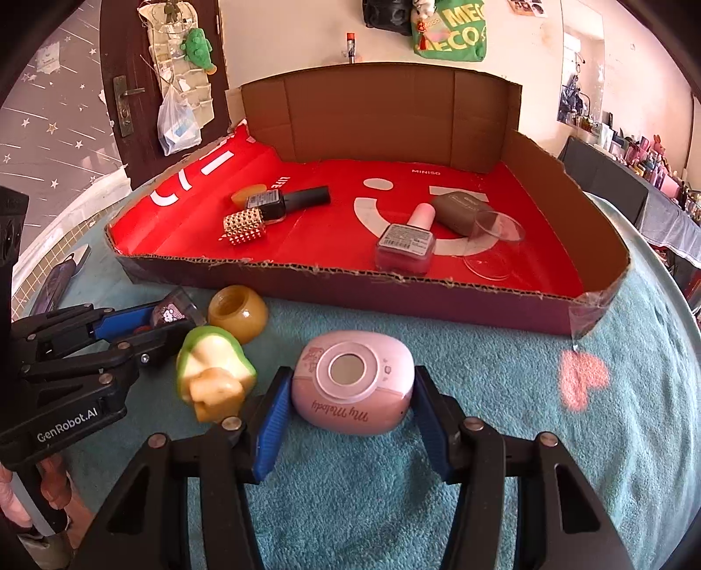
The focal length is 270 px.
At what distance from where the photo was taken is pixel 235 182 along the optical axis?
0.265m

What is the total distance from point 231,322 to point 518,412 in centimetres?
15.5

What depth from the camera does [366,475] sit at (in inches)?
3.71

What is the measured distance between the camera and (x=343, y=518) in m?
0.081

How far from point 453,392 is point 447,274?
0.081 m

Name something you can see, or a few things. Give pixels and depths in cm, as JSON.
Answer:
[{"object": "amber jar", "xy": [239, 312], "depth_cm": 13.7}, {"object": "pink rounded case", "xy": [353, 388], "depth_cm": 9.2}]

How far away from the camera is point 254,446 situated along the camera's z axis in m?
0.067

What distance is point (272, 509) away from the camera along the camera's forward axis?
0.274 feet

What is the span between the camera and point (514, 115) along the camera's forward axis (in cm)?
20.7

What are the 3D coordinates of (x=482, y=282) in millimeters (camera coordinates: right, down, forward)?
(87, -15, 162)

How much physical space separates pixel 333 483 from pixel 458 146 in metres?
0.352

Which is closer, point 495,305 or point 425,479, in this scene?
point 425,479

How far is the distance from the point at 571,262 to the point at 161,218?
34.5cm

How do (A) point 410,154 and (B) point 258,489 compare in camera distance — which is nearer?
(B) point 258,489

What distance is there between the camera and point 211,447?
0.062 m

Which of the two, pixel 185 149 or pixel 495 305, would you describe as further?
pixel 185 149

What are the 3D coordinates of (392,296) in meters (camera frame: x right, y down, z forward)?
(0.020, -0.004, 0.129)

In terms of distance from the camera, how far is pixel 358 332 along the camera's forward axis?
0.114 m
